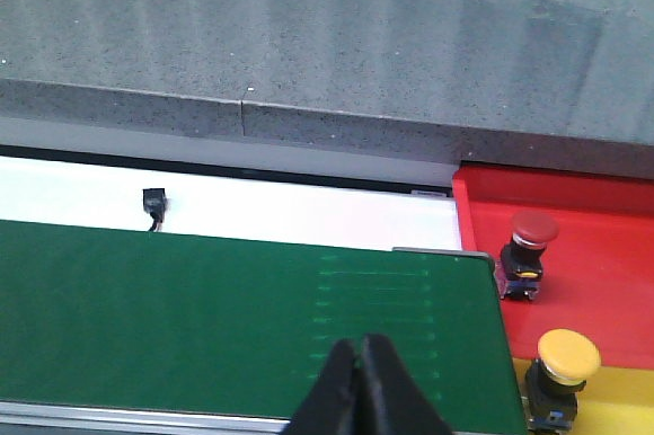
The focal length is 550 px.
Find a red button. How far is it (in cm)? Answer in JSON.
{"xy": [535, 225], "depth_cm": 44.8}
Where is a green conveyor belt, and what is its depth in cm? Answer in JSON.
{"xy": [137, 320], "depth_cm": 35.4}
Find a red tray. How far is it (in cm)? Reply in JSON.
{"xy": [633, 265], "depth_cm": 53.4}
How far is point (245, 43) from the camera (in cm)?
64.5
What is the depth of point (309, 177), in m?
0.612
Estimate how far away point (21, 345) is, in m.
0.333
